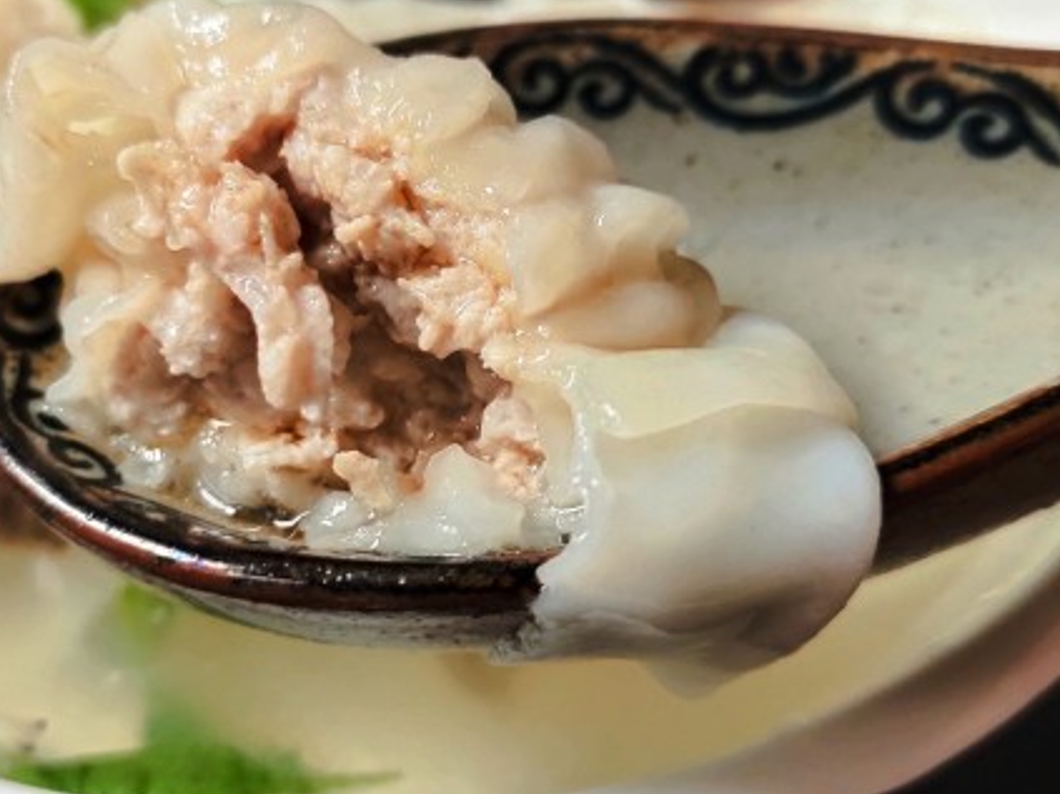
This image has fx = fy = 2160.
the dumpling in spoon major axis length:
6cm
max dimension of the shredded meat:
3cm
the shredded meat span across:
2cm
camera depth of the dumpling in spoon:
13cm
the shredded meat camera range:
12cm
